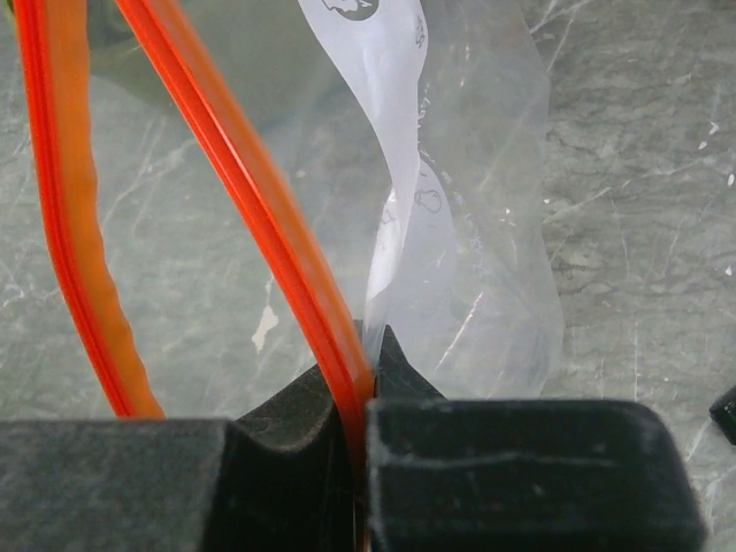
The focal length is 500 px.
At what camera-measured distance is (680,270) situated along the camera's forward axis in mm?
346

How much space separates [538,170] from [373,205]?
0.132m

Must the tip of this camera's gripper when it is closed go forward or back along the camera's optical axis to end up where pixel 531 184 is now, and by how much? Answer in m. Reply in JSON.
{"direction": "forward", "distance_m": 0.229}

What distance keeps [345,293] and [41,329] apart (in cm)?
28.7

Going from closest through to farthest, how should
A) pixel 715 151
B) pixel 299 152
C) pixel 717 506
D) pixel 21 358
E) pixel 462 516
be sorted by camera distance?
pixel 462 516 → pixel 717 506 → pixel 715 151 → pixel 299 152 → pixel 21 358

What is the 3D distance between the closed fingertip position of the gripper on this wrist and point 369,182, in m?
0.276

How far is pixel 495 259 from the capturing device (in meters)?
0.376

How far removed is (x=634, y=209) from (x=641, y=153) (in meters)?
0.044

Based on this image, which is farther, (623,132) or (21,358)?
(21,358)

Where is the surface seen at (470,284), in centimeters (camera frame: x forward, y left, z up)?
(37.7, -7.9, -0.6)

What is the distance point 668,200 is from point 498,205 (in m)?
0.122

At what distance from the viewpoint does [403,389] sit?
0.313ft

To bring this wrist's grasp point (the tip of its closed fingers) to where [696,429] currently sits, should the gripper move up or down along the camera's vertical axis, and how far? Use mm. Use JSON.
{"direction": "down", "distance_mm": 87}

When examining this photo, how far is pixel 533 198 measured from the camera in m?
0.377

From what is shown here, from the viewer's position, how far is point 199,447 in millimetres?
34

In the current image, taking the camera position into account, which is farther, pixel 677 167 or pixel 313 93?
pixel 313 93

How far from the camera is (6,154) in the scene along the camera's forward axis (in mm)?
500

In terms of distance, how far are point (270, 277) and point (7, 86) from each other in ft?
1.161

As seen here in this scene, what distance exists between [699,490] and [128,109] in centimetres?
56.0

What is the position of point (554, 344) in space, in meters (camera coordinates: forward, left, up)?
(0.358, -0.137, -0.050)

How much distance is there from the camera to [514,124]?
388 millimetres

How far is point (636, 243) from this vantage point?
35.5 centimetres

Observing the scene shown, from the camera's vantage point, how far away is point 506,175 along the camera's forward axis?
0.383m

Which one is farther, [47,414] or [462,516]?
[47,414]

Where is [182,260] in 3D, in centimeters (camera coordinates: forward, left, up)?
(43.8, 16.0, 1.4)

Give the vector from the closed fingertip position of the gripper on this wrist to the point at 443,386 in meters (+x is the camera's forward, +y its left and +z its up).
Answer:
(0.221, -0.056, -0.065)

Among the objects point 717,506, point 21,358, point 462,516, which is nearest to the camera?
point 462,516
